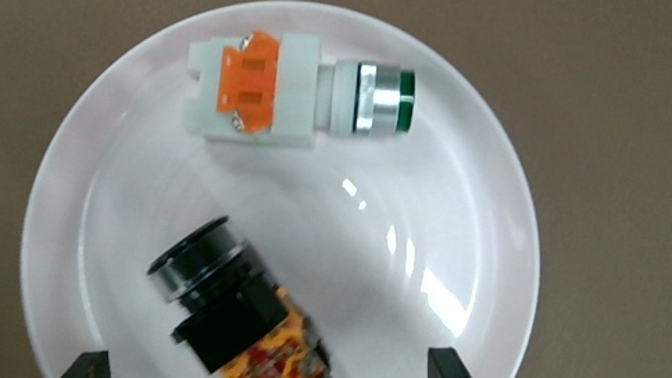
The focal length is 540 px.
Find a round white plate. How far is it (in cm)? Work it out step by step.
Position in the image: (401, 238)
Edges: (22, 248), (538, 248)
Apparent size = 538 − 22 = 516 px
Physical size ≈ 18.5 cm
Distance = focal length × physical size / apparent size = 540 × 18.5 / 516 = 19.4 cm
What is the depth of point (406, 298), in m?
0.200
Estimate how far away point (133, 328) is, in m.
0.205
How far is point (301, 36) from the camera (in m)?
0.189
